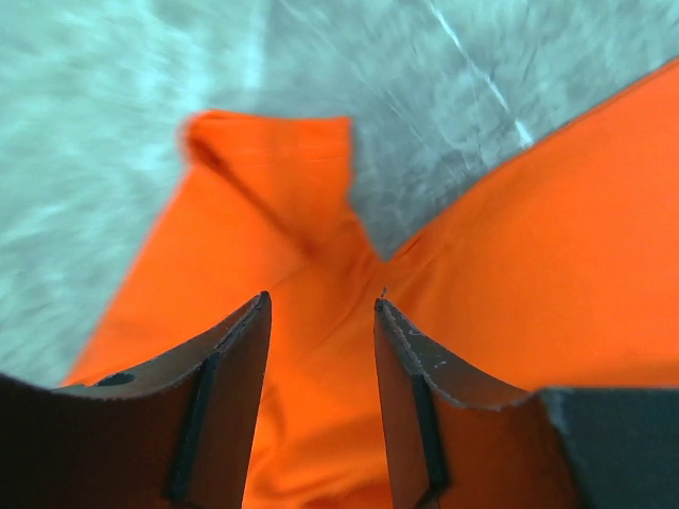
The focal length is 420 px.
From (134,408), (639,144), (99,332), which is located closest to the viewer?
(134,408)

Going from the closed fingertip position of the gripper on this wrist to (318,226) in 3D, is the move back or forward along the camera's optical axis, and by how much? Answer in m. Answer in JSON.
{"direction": "forward", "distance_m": 0.042}

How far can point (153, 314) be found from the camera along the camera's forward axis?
0.673 feet

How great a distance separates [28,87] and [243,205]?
0.376 feet

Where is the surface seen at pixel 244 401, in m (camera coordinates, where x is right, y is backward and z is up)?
(-0.025, -0.110, -0.038)

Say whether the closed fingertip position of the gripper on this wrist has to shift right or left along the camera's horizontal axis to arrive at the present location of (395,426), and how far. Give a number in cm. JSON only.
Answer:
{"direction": "right", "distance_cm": 1.9}

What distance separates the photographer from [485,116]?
187 mm

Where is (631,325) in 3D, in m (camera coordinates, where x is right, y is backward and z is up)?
(0.143, -0.200, -0.033)

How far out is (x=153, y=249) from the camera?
0.20 metres

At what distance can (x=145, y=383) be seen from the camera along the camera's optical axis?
71mm

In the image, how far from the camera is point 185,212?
0.637 feet

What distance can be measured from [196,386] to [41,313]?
0.18 meters

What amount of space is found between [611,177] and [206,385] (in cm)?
19.5

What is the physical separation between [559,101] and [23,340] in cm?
28.7

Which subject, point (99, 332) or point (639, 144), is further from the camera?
point (99, 332)

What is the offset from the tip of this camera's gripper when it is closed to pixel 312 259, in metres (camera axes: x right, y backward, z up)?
(-0.006, -0.044, 0.017)

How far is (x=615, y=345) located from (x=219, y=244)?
19.8 centimetres

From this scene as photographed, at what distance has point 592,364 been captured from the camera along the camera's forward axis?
202 mm

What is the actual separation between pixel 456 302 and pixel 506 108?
92mm

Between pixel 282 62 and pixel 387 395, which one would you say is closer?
pixel 387 395

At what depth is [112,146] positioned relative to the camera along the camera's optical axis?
194 mm

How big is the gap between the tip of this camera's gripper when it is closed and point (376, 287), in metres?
0.05

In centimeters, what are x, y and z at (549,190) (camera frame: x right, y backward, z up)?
(9.7, -18.9, 3.1)

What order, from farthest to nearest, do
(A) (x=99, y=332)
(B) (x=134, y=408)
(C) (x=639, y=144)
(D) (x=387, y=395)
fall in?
(A) (x=99, y=332) → (C) (x=639, y=144) → (D) (x=387, y=395) → (B) (x=134, y=408)

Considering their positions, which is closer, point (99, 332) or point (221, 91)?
point (221, 91)

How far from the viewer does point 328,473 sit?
20.2cm

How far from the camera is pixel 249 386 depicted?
0.12m
